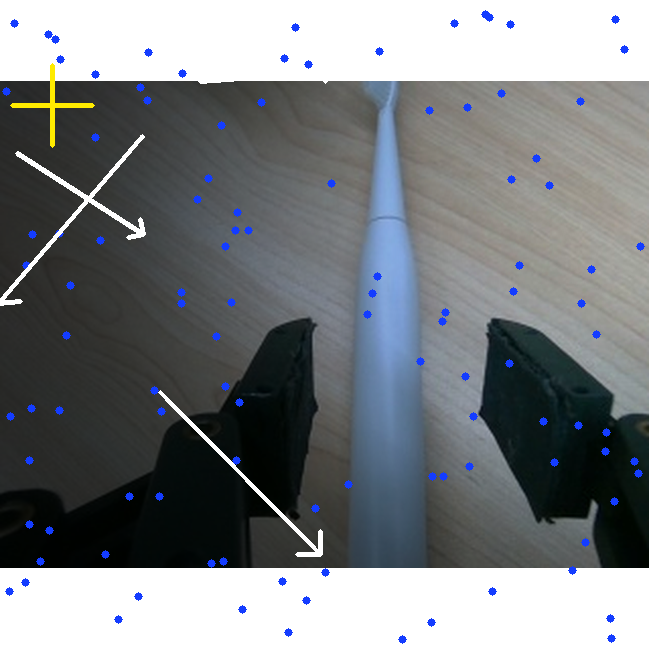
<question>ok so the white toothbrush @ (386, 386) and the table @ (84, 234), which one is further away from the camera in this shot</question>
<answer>The table sits farther back.</answer>
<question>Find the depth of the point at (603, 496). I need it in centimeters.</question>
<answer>Its depth is about 6.5 centimetres.</answer>
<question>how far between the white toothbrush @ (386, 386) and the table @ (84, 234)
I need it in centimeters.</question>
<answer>approx 14.9 centimetres</answer>
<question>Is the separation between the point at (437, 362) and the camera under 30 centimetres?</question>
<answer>yes</answer>
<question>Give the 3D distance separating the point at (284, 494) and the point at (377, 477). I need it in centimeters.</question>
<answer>roughly 7.6 centimetres</answer>
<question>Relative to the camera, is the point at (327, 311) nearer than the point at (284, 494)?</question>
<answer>no</answer>
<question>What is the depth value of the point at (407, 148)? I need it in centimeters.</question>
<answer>19.6 centimetres.</answer>
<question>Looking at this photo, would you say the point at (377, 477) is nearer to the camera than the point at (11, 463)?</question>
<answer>yes</answer>
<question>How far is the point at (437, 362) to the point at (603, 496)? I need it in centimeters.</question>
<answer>I'd say 10.4 centimetres.</answer>
